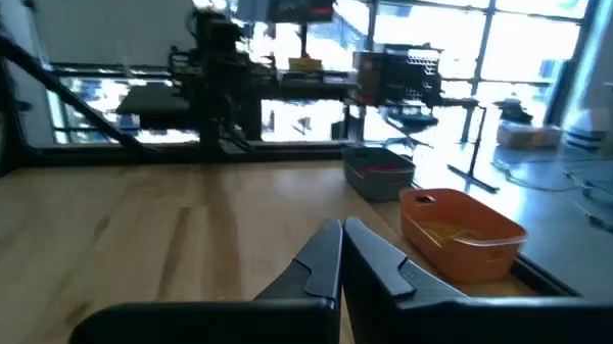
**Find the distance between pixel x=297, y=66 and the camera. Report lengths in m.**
Approx. 1.31 m.

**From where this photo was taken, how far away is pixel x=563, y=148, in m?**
Approx. 4.42 m.

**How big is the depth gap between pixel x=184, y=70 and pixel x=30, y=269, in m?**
Approx. 0.17 m.

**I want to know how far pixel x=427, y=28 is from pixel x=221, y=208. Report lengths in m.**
Approx. 3.85 m.

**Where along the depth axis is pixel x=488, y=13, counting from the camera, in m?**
Approx. 3.79 m.

